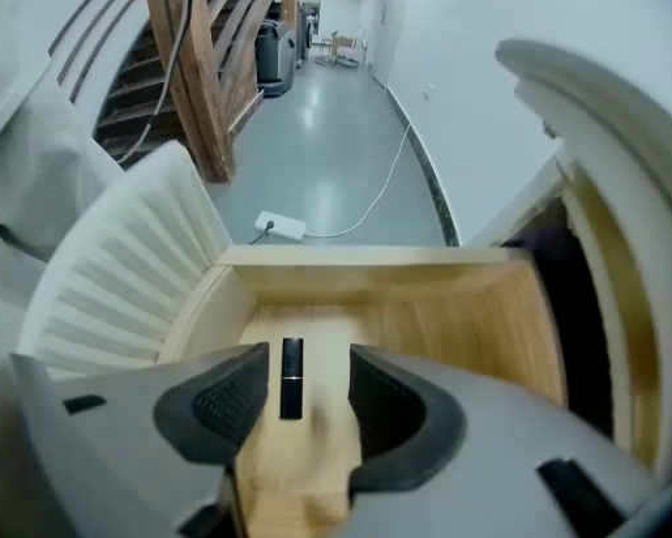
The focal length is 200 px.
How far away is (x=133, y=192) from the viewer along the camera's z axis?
0.164 feet

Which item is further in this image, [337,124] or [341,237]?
[337,124]

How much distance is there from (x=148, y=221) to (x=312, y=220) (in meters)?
0.91

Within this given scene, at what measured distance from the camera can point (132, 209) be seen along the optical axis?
5.1 centimetres

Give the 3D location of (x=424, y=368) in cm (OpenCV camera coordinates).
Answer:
(4.0, 4.5, 8.3)

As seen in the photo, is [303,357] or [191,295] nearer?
[191,295]

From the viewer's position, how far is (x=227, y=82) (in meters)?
0.80

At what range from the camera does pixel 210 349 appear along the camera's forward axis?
13.0 cm

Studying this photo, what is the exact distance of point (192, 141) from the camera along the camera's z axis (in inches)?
26.66

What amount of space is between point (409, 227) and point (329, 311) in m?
0.94

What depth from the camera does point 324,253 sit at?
0.431 ft

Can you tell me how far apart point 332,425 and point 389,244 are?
2.896 ft

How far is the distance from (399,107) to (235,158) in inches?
67.05

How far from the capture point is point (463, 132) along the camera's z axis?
0.83 meters

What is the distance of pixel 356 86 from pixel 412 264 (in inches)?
113.76

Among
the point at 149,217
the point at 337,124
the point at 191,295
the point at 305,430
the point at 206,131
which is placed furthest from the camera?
the point at 337,124

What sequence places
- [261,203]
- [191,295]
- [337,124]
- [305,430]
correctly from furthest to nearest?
[337,124] → [261,203] → [305,430] → [191,295]

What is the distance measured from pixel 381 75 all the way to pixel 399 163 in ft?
6.95

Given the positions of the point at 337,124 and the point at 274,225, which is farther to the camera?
the point at 337,124

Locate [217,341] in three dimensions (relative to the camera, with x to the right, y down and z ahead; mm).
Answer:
(-92, 60, 137)

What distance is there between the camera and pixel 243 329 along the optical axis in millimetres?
188

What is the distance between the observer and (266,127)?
4.017ft

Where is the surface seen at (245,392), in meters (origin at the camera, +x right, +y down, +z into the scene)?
(-0.042, 0.062, 0.084)
